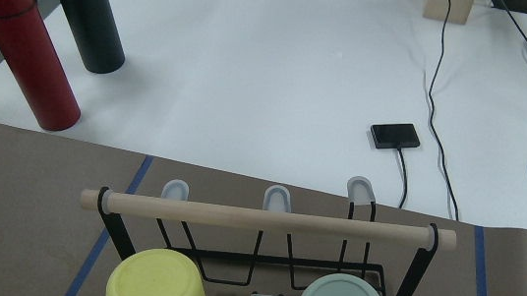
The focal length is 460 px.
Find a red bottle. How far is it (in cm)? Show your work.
Location: (18, 29)
Endpoints: (5, 59), (50, 41)
Size in pixels = √((50 - 5)² + (59 - 41)²) = 48 px
Real size ≈ 6.2 cm
Distance = focal length · real size / size in pixels = 460 · 6.2 / 48 = 59.4 cm
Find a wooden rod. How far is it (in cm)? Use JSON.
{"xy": [131, 205], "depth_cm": 30.2}
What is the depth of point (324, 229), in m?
0.302
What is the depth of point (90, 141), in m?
0.706
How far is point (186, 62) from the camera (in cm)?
83.8
